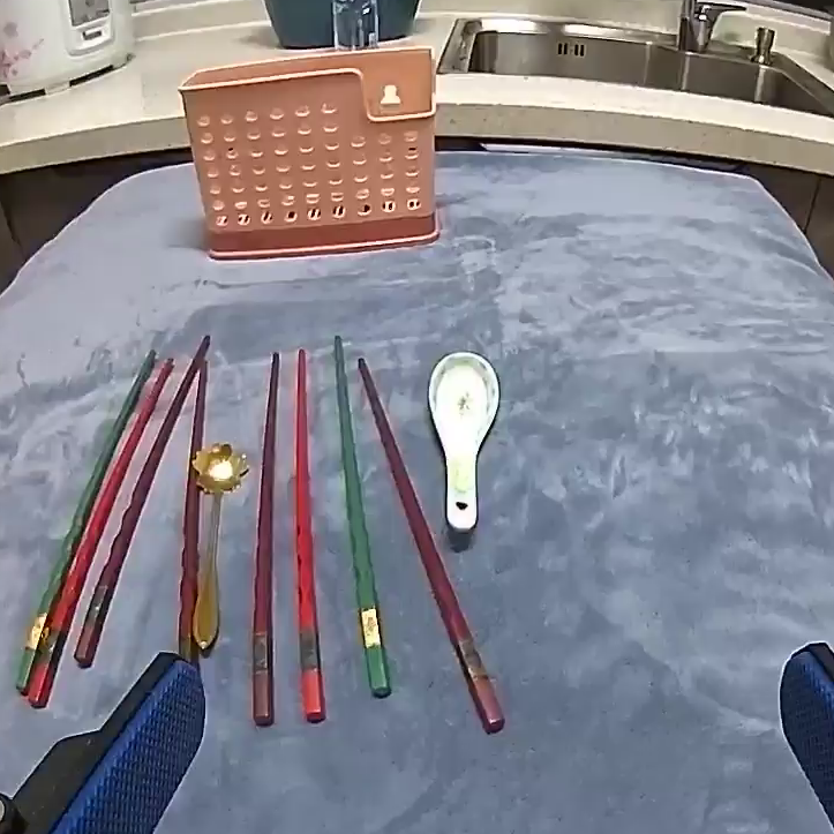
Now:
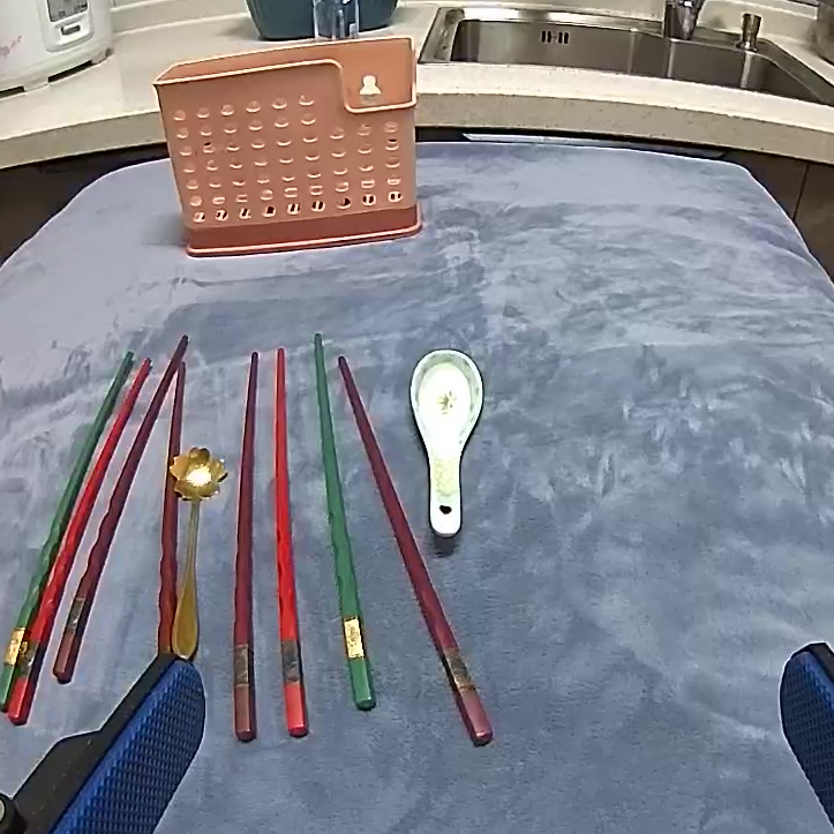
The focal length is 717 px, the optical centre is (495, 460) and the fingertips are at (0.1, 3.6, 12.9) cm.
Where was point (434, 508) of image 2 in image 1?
[450, 504]
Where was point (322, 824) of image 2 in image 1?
[336, 806]
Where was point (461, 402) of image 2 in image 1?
[478, 403]
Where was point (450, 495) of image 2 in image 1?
[466, 492]
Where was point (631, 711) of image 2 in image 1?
[640, 702]
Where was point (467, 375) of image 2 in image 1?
[484, 377]
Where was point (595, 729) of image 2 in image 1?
[604, 719]
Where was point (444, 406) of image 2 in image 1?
[461, 407]
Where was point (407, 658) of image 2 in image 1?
[422, 648]
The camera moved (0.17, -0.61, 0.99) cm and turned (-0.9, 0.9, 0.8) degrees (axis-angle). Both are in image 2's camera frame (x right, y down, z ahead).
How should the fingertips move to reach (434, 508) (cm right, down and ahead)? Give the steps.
Match in image 1: (450, 504)
Lens distortion: small
Without the rotation = (450, 504) rotated by (0.9, -0.9, -0.8) degrees = (439, 493)
Parallax in y = 493 − 508 = -15 px
Pixels from centre = 493 − 460 = 33 px
Depth = (focal length × move down − pixels from centre × move ahead) ÷ parallax = (717 × (-0.61) − 33 × 0.99) ÷ (-15) = (-437.37 − 32.67) ÷ (-15) = -470.04 ÷ (-15) = 31.3 cm
Right of the camera = (x − centre x) × depth ÷ focal length = (434 − 495) × 31.3 ÷ 717 = -2.7 cm
Down from the camera = (y − centre y) × depth ÷ focal length = (508 − 460) × 31.3 ÷ 717 = 2.1 cm
From the fingertips = (right, down, depth) − fingertips = (-2.7, 2.1, 31.3) − (0.1, 3.6, 12.9) = (-2.8, -1.5, 18.4) cm
Between the fingers? no
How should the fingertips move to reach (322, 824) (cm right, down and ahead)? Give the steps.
Match in image 1: (336, 806)
Lens distortion: too large to triangulate
Estimated depth ≈ 22.8 cm
Right of the camera ≈ -6.2 cm
Down from the camera ≈ 13.1 cm
From the fingertips = (right, down, depth) − fingertips = (-6.2, 13.1, 22.8) − (0.1, 3.6, 12.9) = (-6.3, 9.5, 9.9) cm
Between the fingers? no
